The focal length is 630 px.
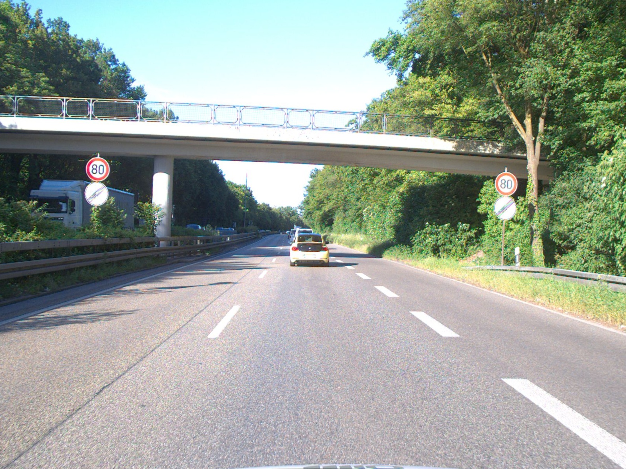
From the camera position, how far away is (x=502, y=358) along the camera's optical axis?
8.08 m

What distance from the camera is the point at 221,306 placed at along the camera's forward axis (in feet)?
43.3

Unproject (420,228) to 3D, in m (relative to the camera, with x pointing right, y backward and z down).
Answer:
(6.64, -39.06, -0.36)

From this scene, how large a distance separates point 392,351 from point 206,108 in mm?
24379

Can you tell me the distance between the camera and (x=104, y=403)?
5730 millimetres

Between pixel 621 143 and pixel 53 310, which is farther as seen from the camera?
pixel 621 143

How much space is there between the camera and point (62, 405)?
18.5 feet

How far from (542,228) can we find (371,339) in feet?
48.2

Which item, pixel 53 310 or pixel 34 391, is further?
pixel 53 310

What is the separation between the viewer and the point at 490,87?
2419cm

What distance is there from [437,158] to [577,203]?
10592mm

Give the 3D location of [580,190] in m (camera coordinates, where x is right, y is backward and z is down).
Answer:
(9.09, -21.35, -1.42)

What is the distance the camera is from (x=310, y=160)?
3284cm

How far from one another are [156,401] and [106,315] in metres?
6.27

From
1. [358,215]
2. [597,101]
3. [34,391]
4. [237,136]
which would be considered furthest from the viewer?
[358,215]

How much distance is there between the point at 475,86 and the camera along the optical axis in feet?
82.2

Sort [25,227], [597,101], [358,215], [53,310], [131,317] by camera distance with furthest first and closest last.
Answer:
[358,215] > [597,101] > [25,227] > [53,310] > [131,317]

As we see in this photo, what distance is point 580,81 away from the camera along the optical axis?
1943cm

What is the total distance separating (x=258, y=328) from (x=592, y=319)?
21.1 feet

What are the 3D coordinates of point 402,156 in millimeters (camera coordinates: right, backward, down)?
(4644, -32818, -3880)

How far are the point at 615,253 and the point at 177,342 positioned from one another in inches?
516

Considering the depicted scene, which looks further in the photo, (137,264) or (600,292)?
(137,264)

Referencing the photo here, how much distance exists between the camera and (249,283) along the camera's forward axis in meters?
19.1
